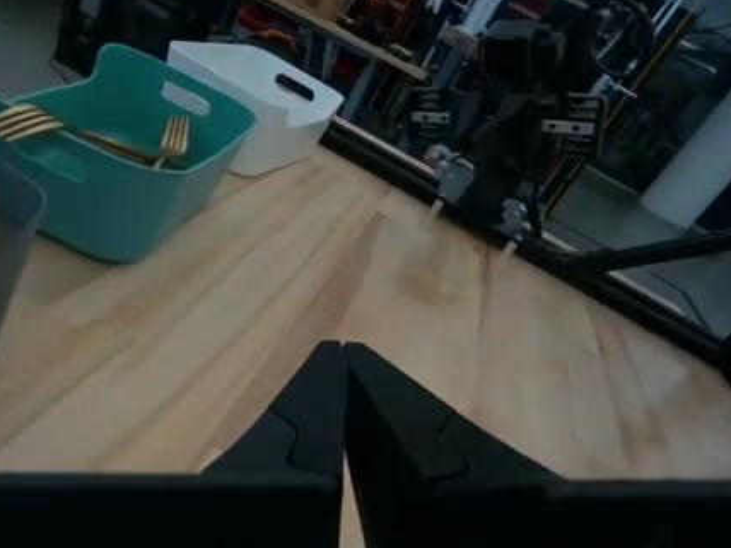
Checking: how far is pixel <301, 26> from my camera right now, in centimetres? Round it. I'd say 278 cm.
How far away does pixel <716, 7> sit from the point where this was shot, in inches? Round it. 178 in, roughly.
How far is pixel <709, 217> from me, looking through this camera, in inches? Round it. 196 in.
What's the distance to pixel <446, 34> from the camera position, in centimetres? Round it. It's about 248 cm away.
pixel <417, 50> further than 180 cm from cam yes
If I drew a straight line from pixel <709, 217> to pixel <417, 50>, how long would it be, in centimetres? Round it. Estimated: 350 cm.
